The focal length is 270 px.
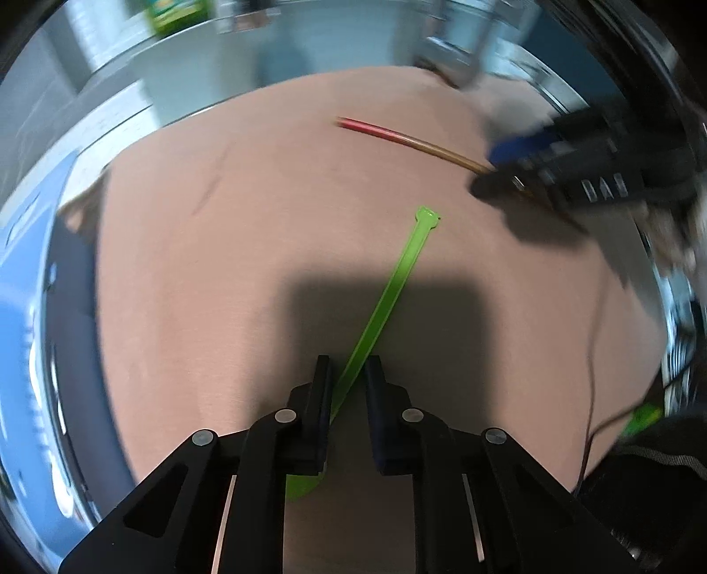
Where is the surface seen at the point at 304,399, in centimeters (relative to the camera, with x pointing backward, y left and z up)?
(-8.9, 1.5, -3.7)

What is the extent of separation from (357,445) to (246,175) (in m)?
0.17

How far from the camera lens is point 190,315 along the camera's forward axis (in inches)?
5.08

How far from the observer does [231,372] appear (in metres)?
0.12

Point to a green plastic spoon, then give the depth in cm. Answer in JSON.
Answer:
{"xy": [389, 287], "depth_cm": 13.7}

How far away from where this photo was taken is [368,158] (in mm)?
163

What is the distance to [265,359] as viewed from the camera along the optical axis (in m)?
0.12

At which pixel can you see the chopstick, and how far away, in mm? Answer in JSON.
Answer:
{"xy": [397, 134], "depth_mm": 167}

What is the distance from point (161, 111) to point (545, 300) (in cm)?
39.3

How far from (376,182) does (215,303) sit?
0.12 metres

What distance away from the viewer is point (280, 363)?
124mm

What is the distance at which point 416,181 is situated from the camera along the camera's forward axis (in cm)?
16.0

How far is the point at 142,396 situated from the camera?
11.5 cm

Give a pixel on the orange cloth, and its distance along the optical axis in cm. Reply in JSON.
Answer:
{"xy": [220, 287], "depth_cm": 13.4}

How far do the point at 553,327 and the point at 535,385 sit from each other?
1.56 inches

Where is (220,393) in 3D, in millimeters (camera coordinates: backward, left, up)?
(-119, 64, -50)

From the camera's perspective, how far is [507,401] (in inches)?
4.85

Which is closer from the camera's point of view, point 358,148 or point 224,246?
point 224,246

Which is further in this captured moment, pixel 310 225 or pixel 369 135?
pixel 369 135

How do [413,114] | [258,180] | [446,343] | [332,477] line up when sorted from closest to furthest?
[332,477], [446,343], [258,180], [413,114]
